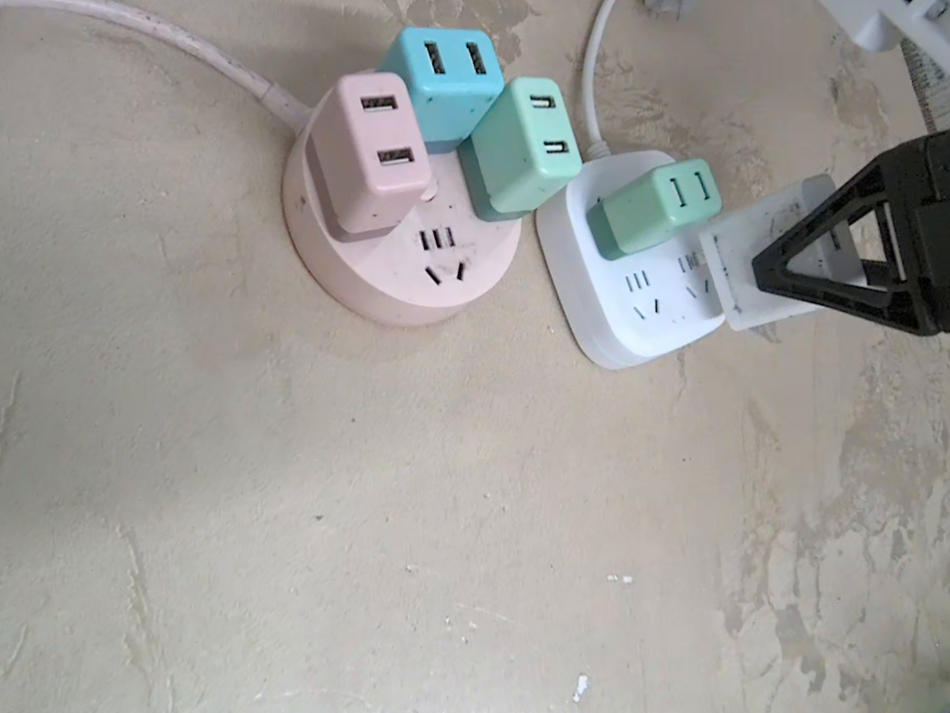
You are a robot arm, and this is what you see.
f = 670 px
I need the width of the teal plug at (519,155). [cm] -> About 4.9 centimeters, judging by the image.
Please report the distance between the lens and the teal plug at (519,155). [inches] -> The teal plug at (519,155) sits about 10.3 inches away.
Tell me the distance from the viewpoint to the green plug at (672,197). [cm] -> The depth is 28.8 centimeters.
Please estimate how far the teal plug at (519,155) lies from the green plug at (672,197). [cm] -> Approximately 7.3 centimeters.
